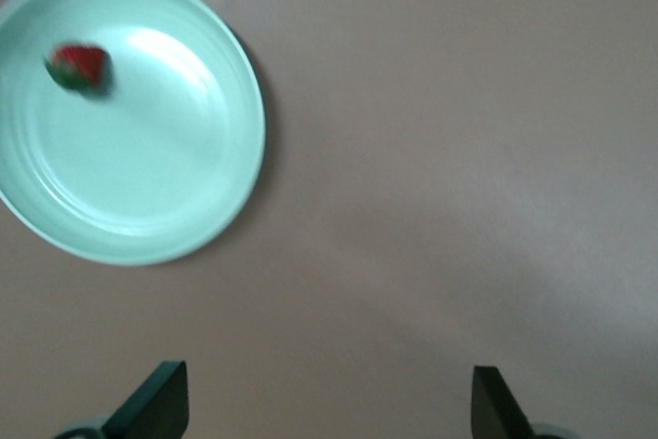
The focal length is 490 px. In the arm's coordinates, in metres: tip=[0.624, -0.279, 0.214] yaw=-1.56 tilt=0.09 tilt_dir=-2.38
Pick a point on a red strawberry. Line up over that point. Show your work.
Red strawberry: pixel (75, 65)
Where the gripper would land: (330, 247)
Error right in the image ~ -0.163 m
Error up in the image ~ 0.135 m
Image right, in the arm's axes = (cos(yaw), sin(yaw)) = (cos(-1.56), sin(-1.56)) = (0.011, -1.000)
Image up, in the arm's axes = (-sin(yaw), cos(yaw)) = (1.000, 0.011)
Move = error right * image right + error up * image up = -0.163 * (0.011, -1.000) + 0.135 * (1.000, 0.011) = (0.133, 0.164) m
Target = tip + move = (0.624, -0.279) + (0.133, 0.164) = (0.757, -0.115) m
Length of the move = sqrt(0.133**2 + 0.164**2) = 0.211 m
Lined up to begin with (within 0.02 m)? 0.211 >= 0.02, so no
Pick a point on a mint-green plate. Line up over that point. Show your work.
Mint-green plate: pixel (130, 175)
Where the gripper would land: (330, 247)
Error right in the image ~ -0.145 m
Error up in the image ~ 0.060 m
Image right, in the arm's axes = (cos(yaw), sin(yaw)) = (cos(-1.56), sin(-1.56)) = (0.011, -1.000)
Image up, in the arm's axes = (-sin(yaw), cos(yaw)) = (1.000, 0.011)
Move = error right * image right + error up * image up = -0.145 * (0.011, -1.000) + 0.060 * (1.000, 0.011) = (0.058, 0.146) m
Target = tip + move = (0.624, -0.279) + (0.058, 0.146) = (0.682, -0.133) m
Length of the move = sqrt(0.058**2 + 0.146**2) = 0.157 m
Lined up to begin with (within 0.02 m)? 0.157 >= 0.02, so no
